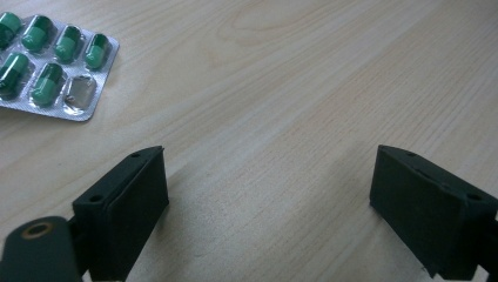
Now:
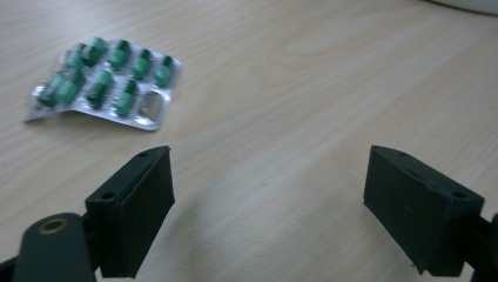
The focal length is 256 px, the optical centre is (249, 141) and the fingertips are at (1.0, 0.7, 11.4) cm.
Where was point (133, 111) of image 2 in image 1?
[59, 99]
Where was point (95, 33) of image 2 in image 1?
[10, 10]
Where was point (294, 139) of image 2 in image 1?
[243, 122]
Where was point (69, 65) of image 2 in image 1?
out of view
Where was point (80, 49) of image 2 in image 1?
out of view
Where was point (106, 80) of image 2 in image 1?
[21, 64]
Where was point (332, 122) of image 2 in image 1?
[285, 102]
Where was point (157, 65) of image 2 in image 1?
[88, 45]
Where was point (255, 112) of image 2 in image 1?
[201, 94]
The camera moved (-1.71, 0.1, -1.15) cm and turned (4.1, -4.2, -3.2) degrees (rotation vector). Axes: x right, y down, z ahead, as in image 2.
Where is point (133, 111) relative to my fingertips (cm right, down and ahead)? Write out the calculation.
Match in image 1: (59, 99)
Lens distortion: small
Without the rotation = (59, 99) rotated by (-4.1, 4.2, 3.2) degrees = (90, 110)
Parallax in x = 90 - 133 = -43 px
Pixels from centre = 90 - 249 = -159 px
Depth = (focal length × move right - pixels from centre × move ahead) / parallax = (256 × (-1.71) - (-159) × (-1.15)) / (-43) = (-437.76 - 182.85) / (-43) = -620.61 / (-43) = 14.4 cm
Right of the camera = (x - centre x) × depth / focal length = (133 - 249) × 14.4 / 256 = -6.5 cm
Down from the camera = (y - centre y) × depth / focal length = (111 - 141) × 14.4 / 256 = -1.7 cm
From the fingertips = (right, down, depth) - fingertips = (-6.5, -1.7, 14.4) - (1.0, 0.7, 11.4) = (-7.5, -2.4, 3.0) cm
Is that point where the fingertips would close? no
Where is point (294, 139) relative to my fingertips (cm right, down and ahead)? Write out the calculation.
Match in image 1: (243, 122)
Lens distortion: small
Without the rotation = (243, 122) rotated by (-4.1, 4.2, 3.2) degrees = (262, 141)
Parallax in x = 262 - 294 = -32 px
Pixels from centre = 262 - 249 = 13 px
Depth = (focal length × move right - pixels from centre × move ahead) / parallax = (256 × (-1.71) - 13 × (-1.15)) / (-32) = (-437.76 - (-14.95)) / (-32) = -422.81 / (-32) = 13.2 cm
Right of the camera = (x - centre x) × depth / focal length = (294 - 249) × 13.2 / 256 = 2.3 cm
Down from the camera = (y - centre y) × depth / focal length = (139 - 141) × 13.2 / 256 = -0.1 cm
From the fingertips = (right, down, depth) - fingertips = (2.3, -0.1, 13.2) - (1.0, 0.7, 11.4) = (1.3, -0.8, 1.8) cm
Is that point where the fingertips would close? no
